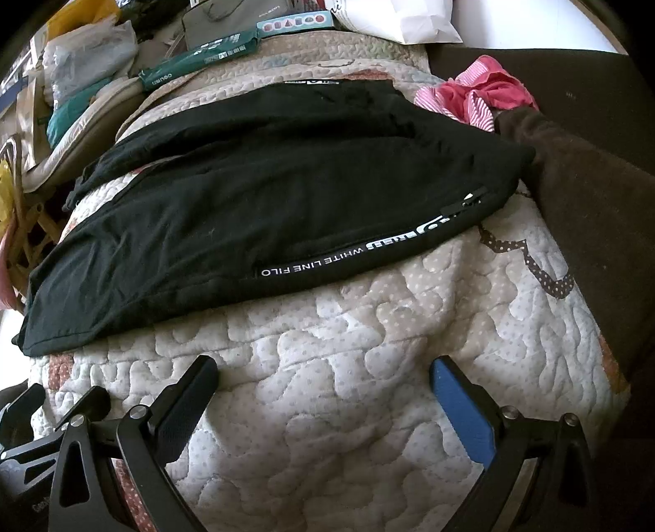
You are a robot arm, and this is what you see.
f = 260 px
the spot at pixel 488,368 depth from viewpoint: 93 millimeters
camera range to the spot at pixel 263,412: 88 millimeters
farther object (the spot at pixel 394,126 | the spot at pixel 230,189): the spot at pixel 394,126
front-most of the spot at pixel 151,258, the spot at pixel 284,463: the spot at pixel 284,463
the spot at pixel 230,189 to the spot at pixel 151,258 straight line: 71 millimeters
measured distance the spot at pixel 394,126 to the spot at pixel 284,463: 249 millimeters
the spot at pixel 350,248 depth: 124 millimeters
